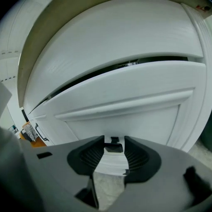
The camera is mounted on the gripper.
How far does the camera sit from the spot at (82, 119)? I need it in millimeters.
115 mm

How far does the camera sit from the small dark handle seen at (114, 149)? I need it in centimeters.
10.2 cm

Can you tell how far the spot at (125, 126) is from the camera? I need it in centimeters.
8.9 cm

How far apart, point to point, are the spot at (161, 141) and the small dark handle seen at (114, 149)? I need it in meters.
0.092 m

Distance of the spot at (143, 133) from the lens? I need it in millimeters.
89 mm

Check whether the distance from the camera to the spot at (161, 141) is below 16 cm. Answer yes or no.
yes

